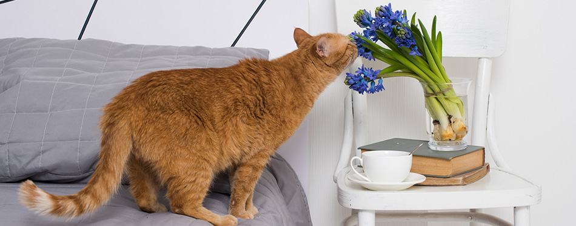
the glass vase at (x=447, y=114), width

I'd say 3.3 inches.

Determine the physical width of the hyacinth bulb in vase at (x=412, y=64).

About 7.7 inches, judging by the image.

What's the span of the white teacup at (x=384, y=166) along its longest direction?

Roughly 4.3 inches.

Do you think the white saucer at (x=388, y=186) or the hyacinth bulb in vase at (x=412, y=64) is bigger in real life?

The hyacinth bulb in vase.

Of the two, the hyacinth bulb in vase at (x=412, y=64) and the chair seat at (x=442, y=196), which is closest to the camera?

the chair seat

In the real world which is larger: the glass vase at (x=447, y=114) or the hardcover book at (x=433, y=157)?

In real life, the hardcover book.

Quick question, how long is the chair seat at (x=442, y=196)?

Looks like 14.1 inches.

